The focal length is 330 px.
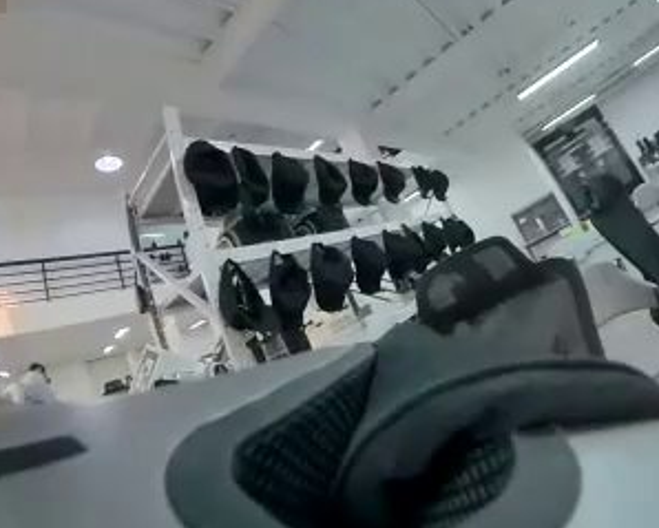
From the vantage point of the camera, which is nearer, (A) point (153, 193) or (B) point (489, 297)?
(B) point (489, 297)

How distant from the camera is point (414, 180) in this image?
2198 mm

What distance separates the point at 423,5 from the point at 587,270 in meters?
2.260

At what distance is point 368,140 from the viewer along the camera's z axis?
3085 mm

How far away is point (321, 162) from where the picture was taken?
58.68 inches

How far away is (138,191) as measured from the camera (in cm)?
137.1

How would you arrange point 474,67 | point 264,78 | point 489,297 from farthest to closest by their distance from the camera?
point 474,67 → point 264,78 → point 489,297

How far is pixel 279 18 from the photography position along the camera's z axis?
1.789m

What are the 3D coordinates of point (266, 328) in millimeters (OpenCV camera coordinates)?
(-184, 189, 1005)

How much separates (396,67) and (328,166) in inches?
77.98

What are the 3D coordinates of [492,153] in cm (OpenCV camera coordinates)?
(264.6, -173.5, 478.8)

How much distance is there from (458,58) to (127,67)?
297.2 centimetres

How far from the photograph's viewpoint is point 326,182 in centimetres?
144.9

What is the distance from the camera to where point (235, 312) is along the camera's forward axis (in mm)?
943

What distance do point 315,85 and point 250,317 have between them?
2.330 m

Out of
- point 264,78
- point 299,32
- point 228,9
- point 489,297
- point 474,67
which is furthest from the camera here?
point 474,67

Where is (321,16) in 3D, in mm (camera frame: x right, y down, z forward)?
(-108, -1662, 1873)

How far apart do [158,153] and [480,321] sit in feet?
4.099

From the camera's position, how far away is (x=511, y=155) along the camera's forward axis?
15.271 ft

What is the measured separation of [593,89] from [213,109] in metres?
5.374

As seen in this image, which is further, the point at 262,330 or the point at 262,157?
the point at 262,157

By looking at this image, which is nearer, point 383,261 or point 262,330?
point 262,330

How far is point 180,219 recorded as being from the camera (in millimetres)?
1652
